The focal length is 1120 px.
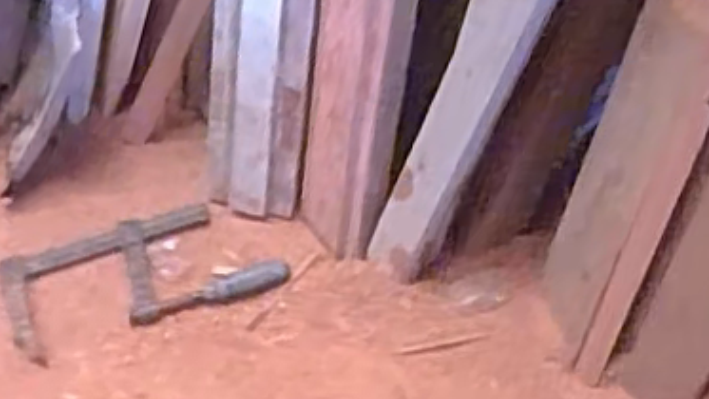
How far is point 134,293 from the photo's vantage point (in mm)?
1561

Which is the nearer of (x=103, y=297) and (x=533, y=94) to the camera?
(x=533, y=94)

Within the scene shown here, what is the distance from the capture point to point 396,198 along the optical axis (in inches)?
57.03

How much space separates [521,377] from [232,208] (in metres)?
0.494

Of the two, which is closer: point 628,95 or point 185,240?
point 628,95

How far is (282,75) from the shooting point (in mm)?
1485

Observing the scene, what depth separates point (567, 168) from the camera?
1400mm

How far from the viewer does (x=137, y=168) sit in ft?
5.585

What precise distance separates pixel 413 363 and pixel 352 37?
0.430 meters

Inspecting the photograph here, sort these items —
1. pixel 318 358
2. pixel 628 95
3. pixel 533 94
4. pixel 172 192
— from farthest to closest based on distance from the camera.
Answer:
pixel 172 192, pixel 318 358, pixel 533 94, pixel 628 95

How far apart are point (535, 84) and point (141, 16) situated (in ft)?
2.365

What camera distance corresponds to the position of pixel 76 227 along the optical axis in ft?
5.432

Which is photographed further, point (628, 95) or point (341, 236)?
point (341, 236)

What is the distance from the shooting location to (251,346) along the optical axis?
1.512m

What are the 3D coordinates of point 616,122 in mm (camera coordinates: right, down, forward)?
(281, -82, 1195)

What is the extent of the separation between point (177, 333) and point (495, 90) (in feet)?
1.823

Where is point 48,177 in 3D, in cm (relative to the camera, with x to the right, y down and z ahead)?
(-47.6, -3.4, 173.9)

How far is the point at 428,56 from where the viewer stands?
4.498 ft

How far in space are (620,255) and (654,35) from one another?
27.0cm

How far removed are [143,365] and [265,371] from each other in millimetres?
171

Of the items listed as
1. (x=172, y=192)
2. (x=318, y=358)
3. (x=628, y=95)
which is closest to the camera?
(x=628, y=95)

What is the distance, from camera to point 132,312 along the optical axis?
5.084 feet

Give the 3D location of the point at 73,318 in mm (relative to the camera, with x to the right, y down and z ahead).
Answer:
(-390, 165, 1554)
